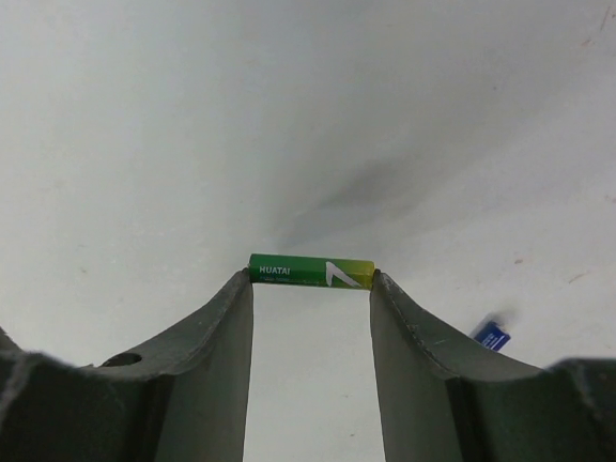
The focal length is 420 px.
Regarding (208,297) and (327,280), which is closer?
(327,280)

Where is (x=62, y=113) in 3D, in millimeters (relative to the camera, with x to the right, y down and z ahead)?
(-83, -40, 142)

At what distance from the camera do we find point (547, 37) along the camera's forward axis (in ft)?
0.467

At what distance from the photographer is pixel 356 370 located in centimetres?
18.8

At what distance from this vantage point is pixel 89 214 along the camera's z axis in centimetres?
15.5

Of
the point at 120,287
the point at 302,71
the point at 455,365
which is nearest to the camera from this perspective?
the point at 455,365

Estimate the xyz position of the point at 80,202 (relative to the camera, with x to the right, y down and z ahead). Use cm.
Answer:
(-8.3, -1.0, 15.3)

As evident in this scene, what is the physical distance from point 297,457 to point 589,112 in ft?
0.653

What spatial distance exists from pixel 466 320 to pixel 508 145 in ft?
0.252

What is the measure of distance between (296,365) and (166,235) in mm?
80

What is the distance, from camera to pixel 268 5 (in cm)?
13.4

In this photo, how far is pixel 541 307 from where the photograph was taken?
184 millimetres

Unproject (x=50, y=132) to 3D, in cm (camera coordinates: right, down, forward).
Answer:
(-8.8, -3.4, 14.4)

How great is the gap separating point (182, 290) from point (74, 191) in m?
0.054

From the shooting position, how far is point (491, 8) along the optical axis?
0.138 metres

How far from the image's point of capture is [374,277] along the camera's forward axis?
13.7 cm

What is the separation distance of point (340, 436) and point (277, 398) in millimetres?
40

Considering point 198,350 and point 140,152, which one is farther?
point 140,152

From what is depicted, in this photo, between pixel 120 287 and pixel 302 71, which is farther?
pixel 120 287

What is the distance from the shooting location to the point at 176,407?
61 millimetres

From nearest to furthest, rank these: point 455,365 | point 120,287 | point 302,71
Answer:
1. point 455,365
2. point 302,71
3. point 120,287

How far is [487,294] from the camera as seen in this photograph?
0.179 metres

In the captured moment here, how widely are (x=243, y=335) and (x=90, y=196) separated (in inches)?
3.31
